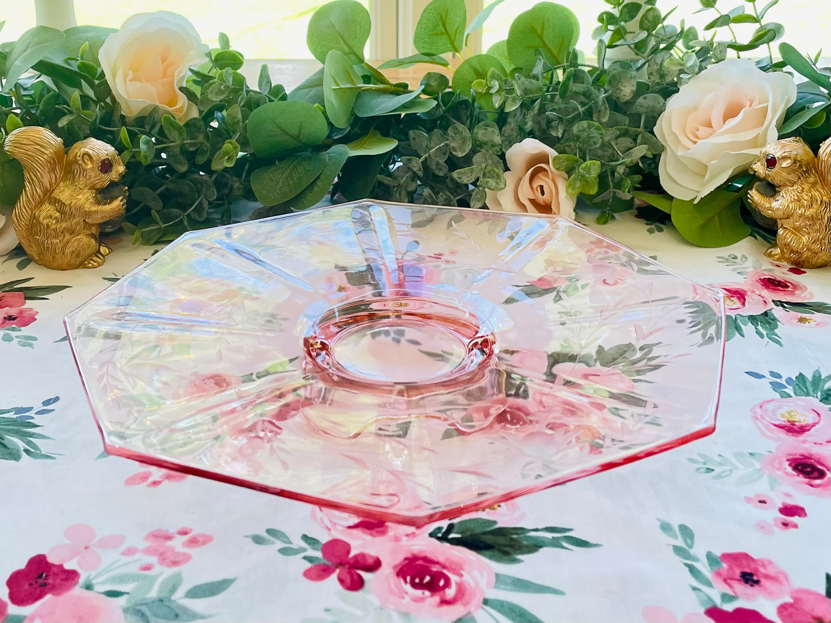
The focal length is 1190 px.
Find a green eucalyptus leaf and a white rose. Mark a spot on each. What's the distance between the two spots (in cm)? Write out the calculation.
Green eucalyptus leaf: at (285, 127), depth ≈ 69.6 cm
White rose: at (720, 125), depth ≈ 70.4 cm
Difference across the image ≈ 25.7 cm
Depth difference = 70.4 - 69.6 = 0.8 cm
Distance = sqrt(difference across the image^2 + depth difference^2) = sqrt(25.7^2 + 0.8^2) = 25.7 cm
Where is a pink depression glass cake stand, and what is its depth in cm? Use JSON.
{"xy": [399, 356], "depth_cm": 50.5}
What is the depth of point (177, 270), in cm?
54.5
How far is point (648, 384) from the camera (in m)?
0.458
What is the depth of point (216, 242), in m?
0.574
